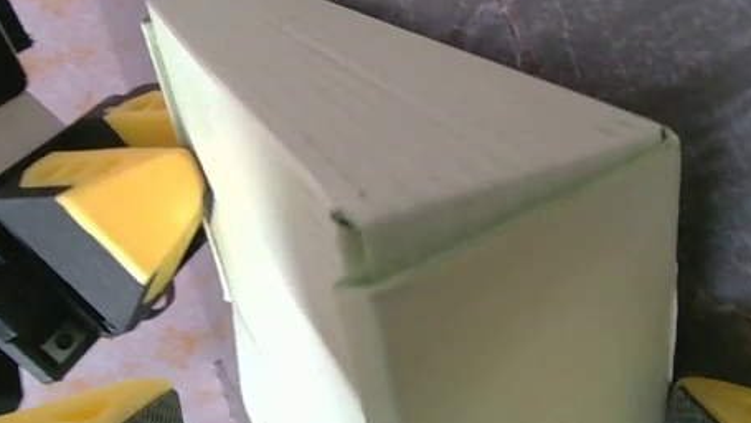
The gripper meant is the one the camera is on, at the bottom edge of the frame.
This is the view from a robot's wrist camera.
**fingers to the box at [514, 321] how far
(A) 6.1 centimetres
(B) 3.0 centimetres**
B

